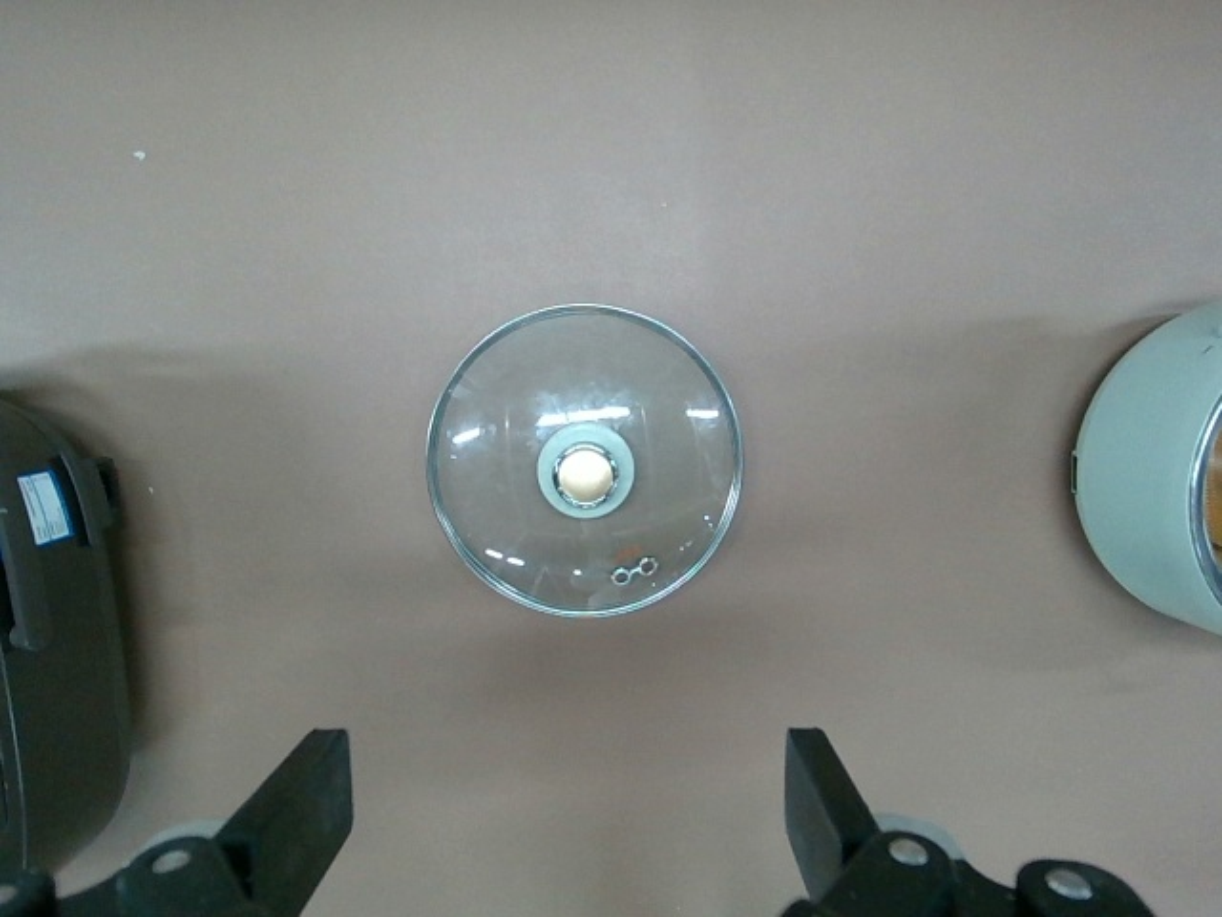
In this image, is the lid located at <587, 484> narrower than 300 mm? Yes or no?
Yes.
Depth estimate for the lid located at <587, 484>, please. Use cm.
Approx. 50.3 cm.
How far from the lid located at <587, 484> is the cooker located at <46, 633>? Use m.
Approx. 0.341 m.
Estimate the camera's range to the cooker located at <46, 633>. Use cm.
Approx. 44.1 cm.
